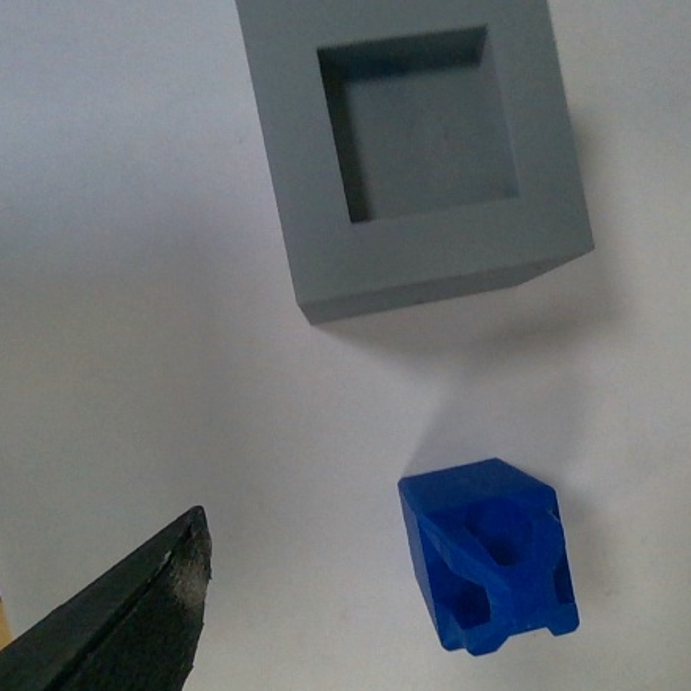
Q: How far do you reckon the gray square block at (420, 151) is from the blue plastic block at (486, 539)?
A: 12.2 cm
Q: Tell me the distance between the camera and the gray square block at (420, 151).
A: 19.3 cm
